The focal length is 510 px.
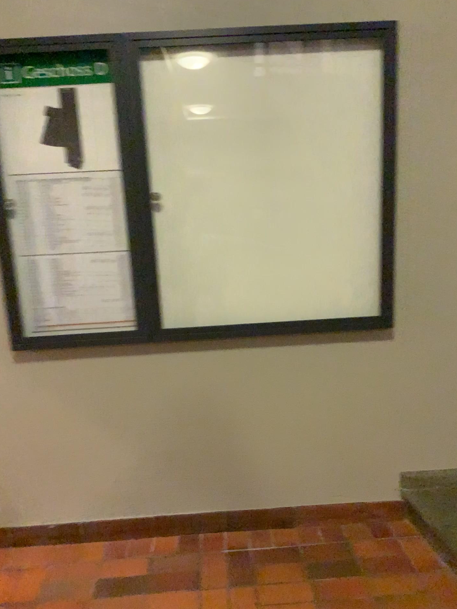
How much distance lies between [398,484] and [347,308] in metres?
0.81

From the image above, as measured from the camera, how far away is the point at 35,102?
1879mm

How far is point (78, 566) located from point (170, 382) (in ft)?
2.67

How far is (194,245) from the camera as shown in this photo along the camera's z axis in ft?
6.57

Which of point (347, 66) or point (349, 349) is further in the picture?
point (349, 349)

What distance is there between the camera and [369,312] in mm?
2095

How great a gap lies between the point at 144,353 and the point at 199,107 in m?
0.97

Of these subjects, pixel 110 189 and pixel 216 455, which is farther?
pixel 216 455

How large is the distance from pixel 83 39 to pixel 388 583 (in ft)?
7.38

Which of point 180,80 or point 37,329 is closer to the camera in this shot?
point 180,80

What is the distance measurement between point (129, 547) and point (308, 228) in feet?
4.96

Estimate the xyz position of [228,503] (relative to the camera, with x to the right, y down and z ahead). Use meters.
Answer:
(0.00, 0.86, 2.24)

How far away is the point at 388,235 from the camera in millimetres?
2027

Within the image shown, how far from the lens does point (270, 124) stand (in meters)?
1.93

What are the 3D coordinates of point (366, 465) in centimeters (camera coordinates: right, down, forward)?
(60, 69, 223)

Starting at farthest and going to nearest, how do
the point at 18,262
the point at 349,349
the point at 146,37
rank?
the point at 349,349 → the point at 18,262 → the point at 146,37

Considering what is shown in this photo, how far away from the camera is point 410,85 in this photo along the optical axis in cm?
192

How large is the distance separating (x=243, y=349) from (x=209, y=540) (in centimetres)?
82

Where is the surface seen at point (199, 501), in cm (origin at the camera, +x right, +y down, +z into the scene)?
(-12, 85, 224)

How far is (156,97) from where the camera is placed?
6.19 feet

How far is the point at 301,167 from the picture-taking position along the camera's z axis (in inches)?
77.4

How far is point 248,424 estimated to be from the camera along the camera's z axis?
7.13 ft

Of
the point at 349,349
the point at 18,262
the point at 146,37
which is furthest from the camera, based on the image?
the point at 349,349
